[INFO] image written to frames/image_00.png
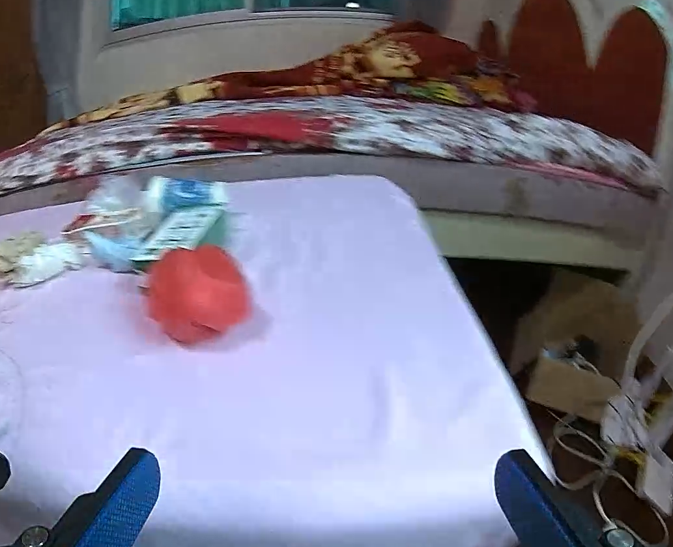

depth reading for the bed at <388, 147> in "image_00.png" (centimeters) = 67
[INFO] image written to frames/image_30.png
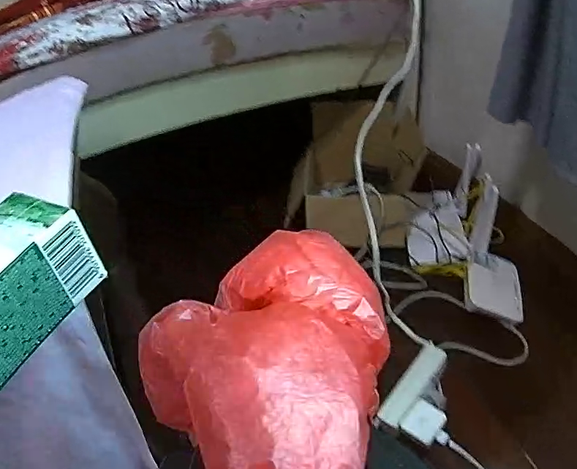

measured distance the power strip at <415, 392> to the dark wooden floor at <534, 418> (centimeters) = 21
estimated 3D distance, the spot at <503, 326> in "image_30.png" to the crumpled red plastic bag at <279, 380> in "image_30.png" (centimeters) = 73
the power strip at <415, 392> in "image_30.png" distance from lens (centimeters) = 55
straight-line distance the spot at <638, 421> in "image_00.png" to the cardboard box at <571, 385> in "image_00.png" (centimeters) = 21
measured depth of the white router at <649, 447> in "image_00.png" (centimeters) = 59
